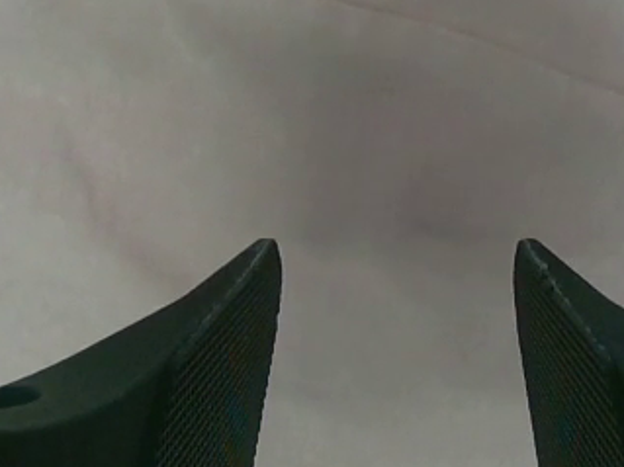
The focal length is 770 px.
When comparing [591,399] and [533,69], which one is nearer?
[591,399]

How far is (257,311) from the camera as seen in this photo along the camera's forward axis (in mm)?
129

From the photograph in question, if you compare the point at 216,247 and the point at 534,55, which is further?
the point at 216,247

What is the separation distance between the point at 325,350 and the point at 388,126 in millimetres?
61

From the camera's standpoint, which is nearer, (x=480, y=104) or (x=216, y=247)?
(x=480, y=104)

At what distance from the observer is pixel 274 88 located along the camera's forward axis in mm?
171

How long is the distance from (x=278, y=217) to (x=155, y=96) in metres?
0.040

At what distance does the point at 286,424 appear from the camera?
208mm

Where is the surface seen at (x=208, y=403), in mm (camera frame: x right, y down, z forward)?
(-13, 21, 100)

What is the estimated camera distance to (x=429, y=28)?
6.25 inches

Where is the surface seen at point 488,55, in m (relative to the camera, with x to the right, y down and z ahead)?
(0.037, -0.038, 0.158)

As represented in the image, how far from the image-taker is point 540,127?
162 millimetres

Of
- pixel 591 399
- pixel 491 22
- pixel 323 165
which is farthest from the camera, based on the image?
pixel 323 165

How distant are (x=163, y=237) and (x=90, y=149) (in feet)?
0.088

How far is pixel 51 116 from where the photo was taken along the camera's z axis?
0.185 meters

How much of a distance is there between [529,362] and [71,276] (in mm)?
122

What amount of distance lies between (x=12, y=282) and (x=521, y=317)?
132 mm

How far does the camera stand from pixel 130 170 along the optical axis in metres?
0.187

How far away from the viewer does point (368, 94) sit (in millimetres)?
167

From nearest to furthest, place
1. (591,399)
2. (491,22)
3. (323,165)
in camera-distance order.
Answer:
(591,399) < (491,22) < (323,165)

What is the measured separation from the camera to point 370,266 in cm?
18.5

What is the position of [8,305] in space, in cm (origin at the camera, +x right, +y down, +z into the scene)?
(-7.7, 1.8, 21.0)
